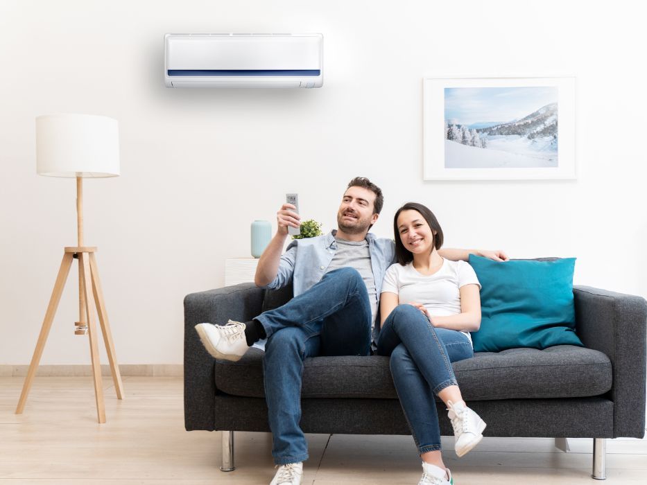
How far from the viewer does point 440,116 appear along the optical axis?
371 centimetres

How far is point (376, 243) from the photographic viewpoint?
8.60 feet

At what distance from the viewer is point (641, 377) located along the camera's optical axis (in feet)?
6.74

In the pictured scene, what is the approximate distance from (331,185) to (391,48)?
0.91m

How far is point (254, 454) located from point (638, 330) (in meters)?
1.47

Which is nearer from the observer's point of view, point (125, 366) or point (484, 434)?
point (484, 434)

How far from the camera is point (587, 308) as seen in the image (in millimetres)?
2341

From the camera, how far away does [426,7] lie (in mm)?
3722

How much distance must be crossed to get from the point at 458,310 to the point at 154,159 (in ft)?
7.38

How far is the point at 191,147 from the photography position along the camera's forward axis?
3800 mm

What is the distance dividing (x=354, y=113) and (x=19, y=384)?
8.40ft

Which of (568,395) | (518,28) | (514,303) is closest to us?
(568,395)

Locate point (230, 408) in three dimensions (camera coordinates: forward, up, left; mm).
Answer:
(2162, -582, 325)

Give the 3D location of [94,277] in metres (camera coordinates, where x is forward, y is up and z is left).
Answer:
(3.17, -0.18, 1.17)

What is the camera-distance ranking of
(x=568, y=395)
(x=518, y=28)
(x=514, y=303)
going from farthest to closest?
1. (x=518, y=28)
2. (x=514, y=303)
3. (x=568, y=395)

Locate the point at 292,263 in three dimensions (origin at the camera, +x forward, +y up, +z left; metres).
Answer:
(2.56, -0.09, 0.13)

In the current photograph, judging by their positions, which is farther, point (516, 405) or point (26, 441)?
point (26, 441)

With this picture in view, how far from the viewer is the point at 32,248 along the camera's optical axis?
3.87 meters

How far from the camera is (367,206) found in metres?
2.60

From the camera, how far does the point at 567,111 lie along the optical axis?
3.67 m

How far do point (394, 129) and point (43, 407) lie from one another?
247 cm

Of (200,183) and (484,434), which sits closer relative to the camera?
(484,434)

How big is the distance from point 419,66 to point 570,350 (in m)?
2.15
